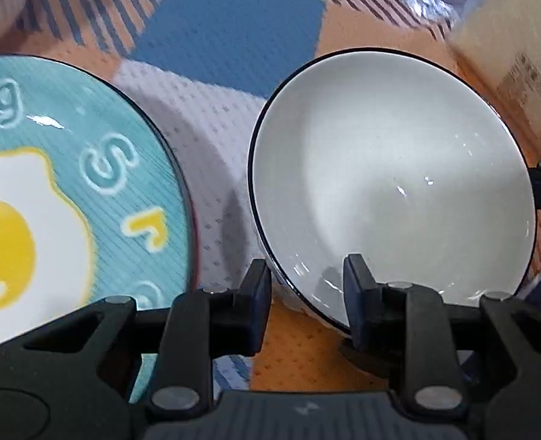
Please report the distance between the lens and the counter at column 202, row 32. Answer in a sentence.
I'd say 293 millimetres.
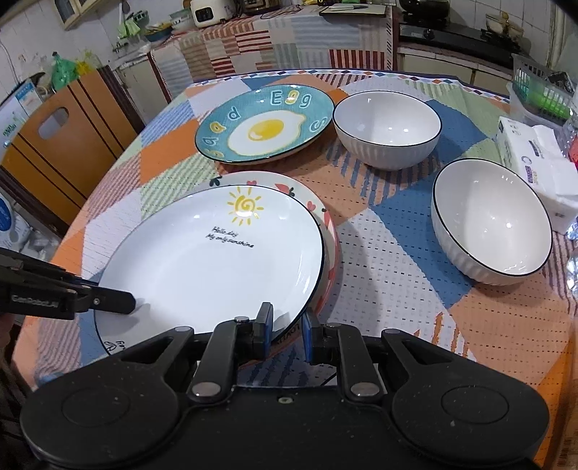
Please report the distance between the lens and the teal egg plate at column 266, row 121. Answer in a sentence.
I'd say 369 millimetres.
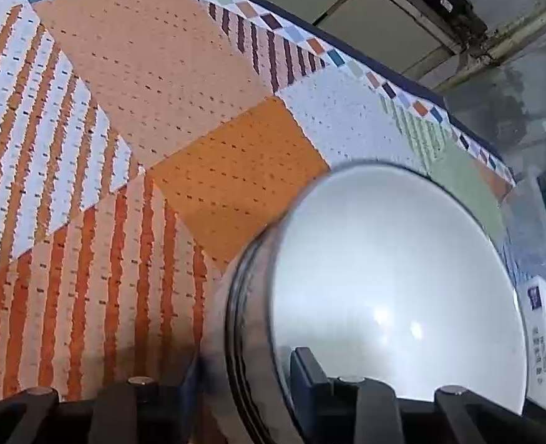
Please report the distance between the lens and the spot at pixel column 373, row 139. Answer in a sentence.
I'd say 360 millimetres.
